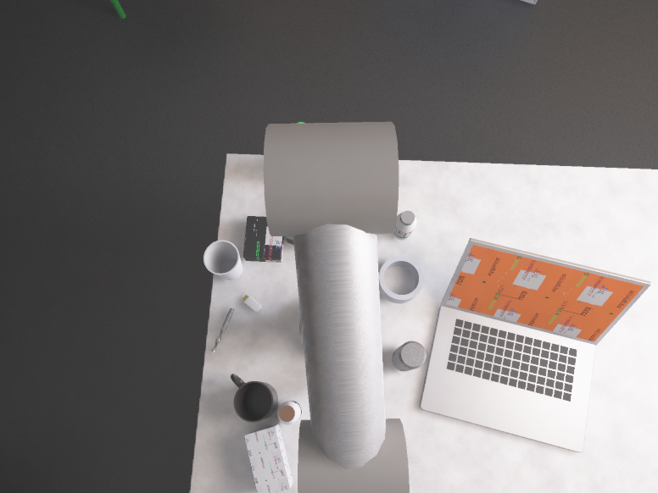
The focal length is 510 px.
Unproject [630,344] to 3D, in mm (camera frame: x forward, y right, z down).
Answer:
(1123, 656, 213)

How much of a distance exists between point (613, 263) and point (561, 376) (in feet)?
0.967

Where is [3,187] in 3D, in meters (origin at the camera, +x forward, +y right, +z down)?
(1.953, -1.242, -0.225)

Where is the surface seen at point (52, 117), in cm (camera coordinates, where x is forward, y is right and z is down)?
(203.4, -109.8, -51.4)

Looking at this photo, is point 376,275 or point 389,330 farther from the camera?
point 389,330

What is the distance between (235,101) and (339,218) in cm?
172.2

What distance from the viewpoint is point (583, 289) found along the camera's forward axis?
100.6 cm

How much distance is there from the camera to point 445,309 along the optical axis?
113.4 cm

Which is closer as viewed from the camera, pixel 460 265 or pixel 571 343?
pixel 460 265

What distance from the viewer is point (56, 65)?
6.889 ft

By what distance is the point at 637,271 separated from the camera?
1167 millimetres

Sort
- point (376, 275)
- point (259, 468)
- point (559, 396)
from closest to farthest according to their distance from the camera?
point (376, 275), point (259, 468), point (559, 396)

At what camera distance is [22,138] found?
201.0cm

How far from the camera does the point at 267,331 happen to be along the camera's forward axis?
1.136m

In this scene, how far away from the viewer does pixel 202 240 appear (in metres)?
1.890

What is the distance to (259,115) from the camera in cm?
202.9

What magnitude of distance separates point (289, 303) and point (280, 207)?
715 millimetres

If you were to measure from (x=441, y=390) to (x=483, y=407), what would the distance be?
0.093 metres

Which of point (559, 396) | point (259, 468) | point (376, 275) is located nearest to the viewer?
point (376, 275)

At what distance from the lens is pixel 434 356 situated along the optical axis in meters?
1.107

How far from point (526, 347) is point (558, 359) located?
0.233 ft

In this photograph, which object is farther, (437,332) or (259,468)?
(437,332)

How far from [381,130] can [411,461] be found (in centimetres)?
81.9
